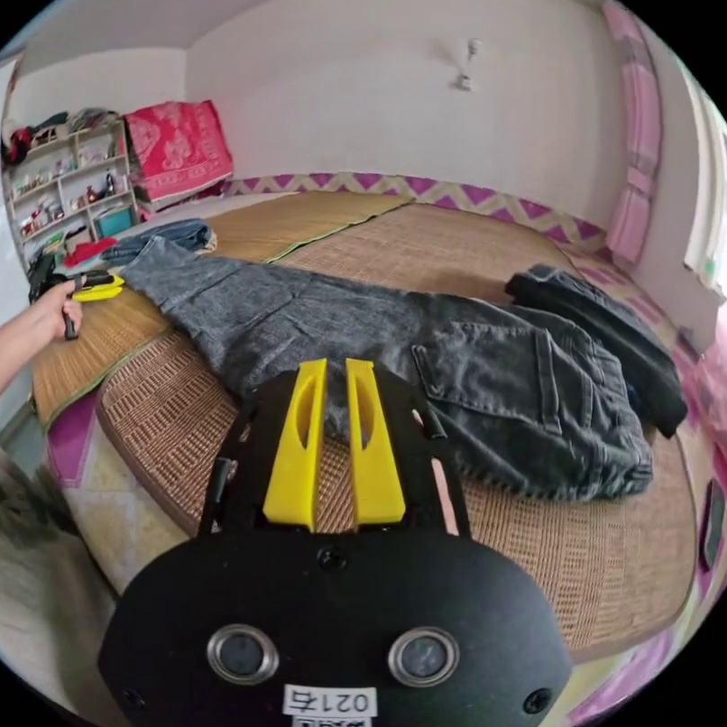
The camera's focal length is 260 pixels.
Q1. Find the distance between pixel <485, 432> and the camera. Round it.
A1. The camera is 0.21 metres from pixel <485, 432>.

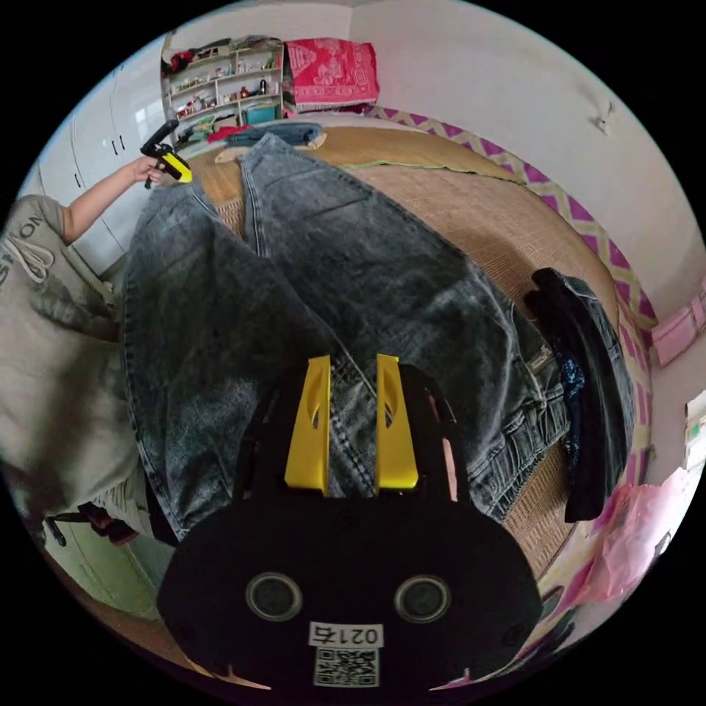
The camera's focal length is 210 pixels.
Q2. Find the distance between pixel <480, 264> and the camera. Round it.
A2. The camera is 0.31 metres from pixel <480, 264>.

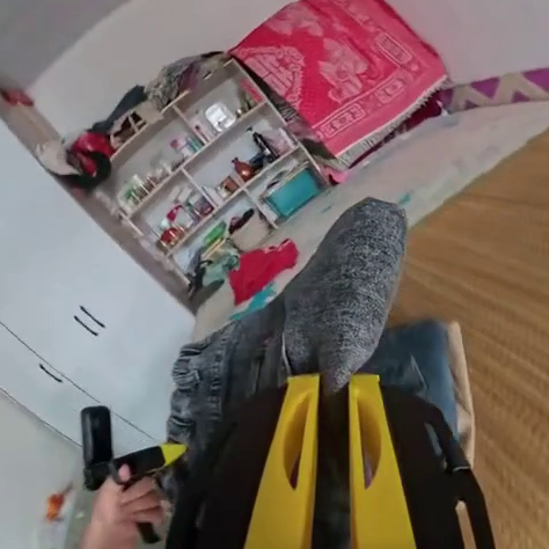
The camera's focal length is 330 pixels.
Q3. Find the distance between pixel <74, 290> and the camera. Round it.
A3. The camera is 1.59 metres from pixel <74, 290>.

